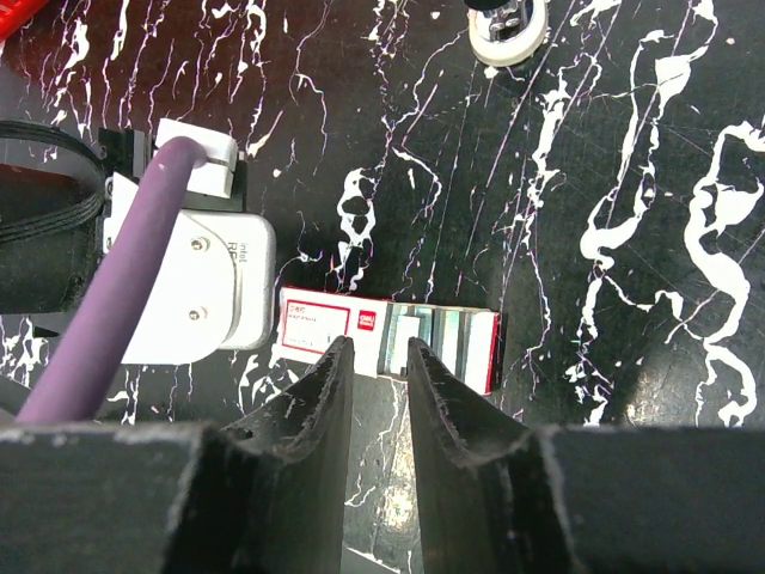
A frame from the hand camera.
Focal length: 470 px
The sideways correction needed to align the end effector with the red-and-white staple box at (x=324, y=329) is three centimetres left.
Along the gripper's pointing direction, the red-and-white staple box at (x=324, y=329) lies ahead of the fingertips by six centimetres.
